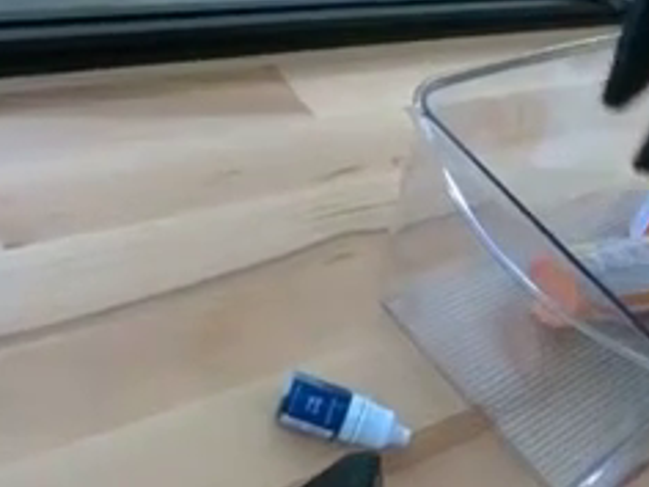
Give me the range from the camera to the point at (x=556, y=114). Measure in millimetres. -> 411 millimetres.
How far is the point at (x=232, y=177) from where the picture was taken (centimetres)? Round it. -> The point at (x=232, y=177) sits about 44 centimetres away.
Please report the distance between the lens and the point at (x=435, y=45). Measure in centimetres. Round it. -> I'd estimate 59 centimetres.
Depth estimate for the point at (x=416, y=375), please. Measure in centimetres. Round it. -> 39 centimetres.
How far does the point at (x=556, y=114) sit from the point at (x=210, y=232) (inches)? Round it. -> approx 7 inches
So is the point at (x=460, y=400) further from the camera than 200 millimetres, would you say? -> yep
